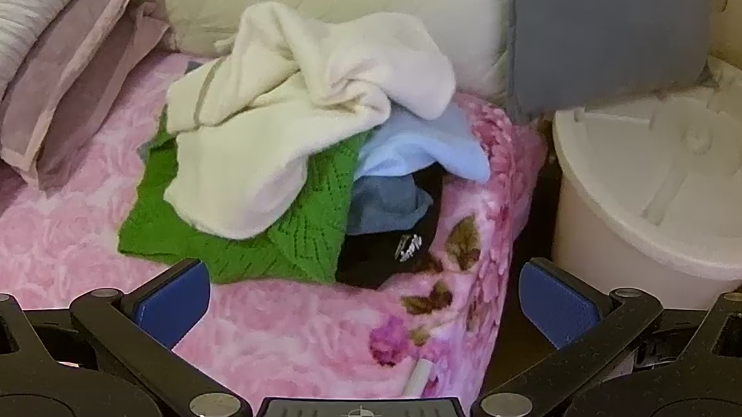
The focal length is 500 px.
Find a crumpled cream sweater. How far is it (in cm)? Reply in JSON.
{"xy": [294, 108], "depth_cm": 55.3}
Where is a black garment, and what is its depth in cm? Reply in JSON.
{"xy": [395, 249], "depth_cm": 58.2}
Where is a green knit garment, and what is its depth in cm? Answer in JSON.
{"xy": [245, 259], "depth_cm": 60.2}
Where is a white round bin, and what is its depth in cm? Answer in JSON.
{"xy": [680, 187], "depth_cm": 62.4}
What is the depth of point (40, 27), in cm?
79.3
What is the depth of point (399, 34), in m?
0.60
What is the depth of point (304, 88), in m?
0.57
